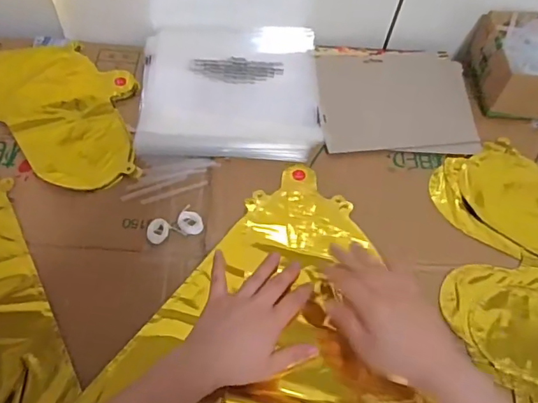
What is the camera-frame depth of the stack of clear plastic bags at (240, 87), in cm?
60.6
